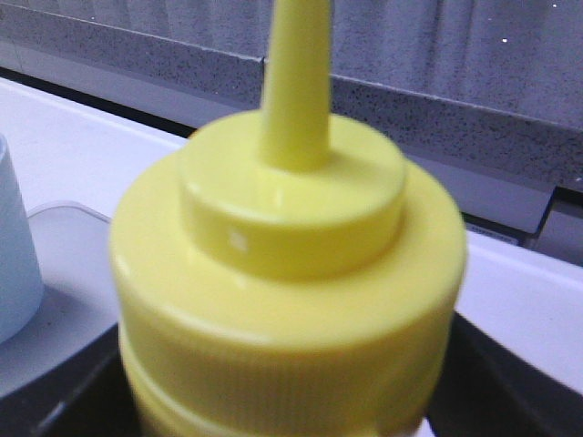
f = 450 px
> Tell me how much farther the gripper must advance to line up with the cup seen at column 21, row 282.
About 79 mm along the axis.
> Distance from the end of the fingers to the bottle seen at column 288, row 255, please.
Approximately 61 mm.
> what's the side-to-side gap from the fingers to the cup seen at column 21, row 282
Something like 123 mm to the left.
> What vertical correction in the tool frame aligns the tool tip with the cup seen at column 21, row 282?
Go 31 mm down.
